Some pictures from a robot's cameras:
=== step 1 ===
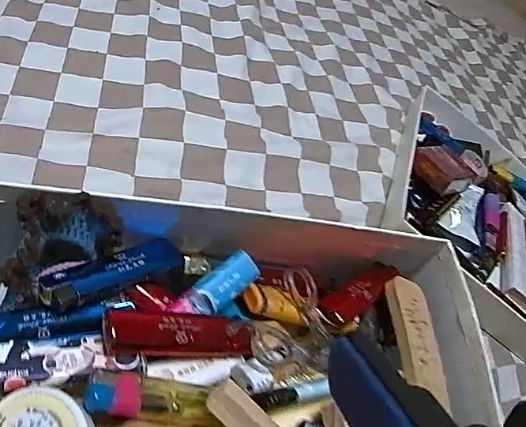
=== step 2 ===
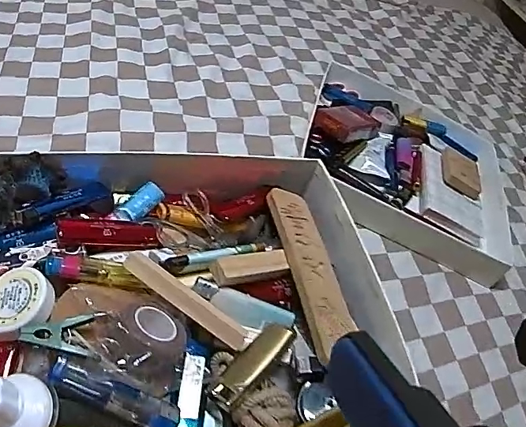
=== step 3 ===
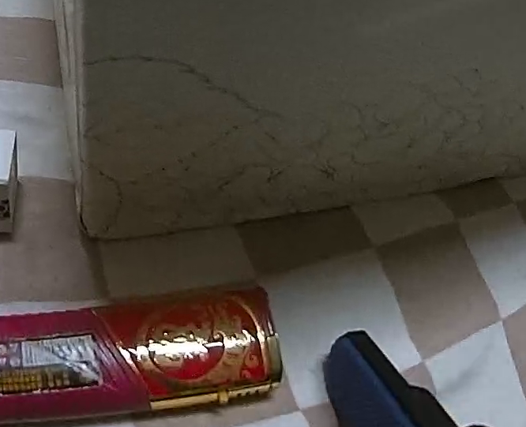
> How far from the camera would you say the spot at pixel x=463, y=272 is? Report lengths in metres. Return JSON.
{"value_m": 0.159}
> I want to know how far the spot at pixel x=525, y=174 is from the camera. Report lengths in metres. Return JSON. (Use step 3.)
{"value_m": 0.190}
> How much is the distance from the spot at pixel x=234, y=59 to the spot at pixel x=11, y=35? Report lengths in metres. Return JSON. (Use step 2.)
{"value_m": 0.316}
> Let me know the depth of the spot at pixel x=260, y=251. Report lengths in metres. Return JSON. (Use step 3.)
{"value_m": 0.139}
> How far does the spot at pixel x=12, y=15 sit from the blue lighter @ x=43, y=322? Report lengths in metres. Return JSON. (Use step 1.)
{"value_m": 0.328}
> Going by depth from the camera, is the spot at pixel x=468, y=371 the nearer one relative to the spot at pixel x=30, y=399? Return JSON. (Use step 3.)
{"value": false}
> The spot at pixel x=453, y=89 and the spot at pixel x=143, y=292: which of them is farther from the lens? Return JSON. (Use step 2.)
{"value": "spot at pixel x=453, y=89"}
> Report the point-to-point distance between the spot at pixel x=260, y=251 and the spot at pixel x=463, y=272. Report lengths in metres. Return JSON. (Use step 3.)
{"value_m": 0.075}
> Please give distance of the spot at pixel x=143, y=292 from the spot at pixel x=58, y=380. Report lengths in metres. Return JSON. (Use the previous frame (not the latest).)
{"value_m": 0.084}
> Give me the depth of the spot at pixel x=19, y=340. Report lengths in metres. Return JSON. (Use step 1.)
{"value_m": 0.195}
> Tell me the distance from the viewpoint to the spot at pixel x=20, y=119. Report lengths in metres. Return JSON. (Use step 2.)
{"value_m": 0.474}
